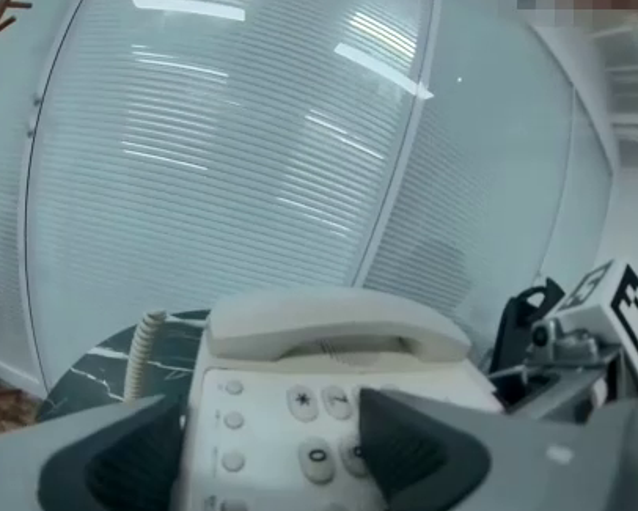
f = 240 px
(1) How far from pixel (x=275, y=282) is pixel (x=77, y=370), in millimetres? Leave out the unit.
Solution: 557
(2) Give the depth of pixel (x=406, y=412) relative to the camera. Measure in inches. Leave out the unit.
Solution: 2.7
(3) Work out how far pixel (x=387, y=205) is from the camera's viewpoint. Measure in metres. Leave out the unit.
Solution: 0.768
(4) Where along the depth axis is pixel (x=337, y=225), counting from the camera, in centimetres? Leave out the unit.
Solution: 74.0
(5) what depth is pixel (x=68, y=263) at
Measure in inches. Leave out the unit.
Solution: 18.6
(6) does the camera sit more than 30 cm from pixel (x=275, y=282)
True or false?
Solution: True
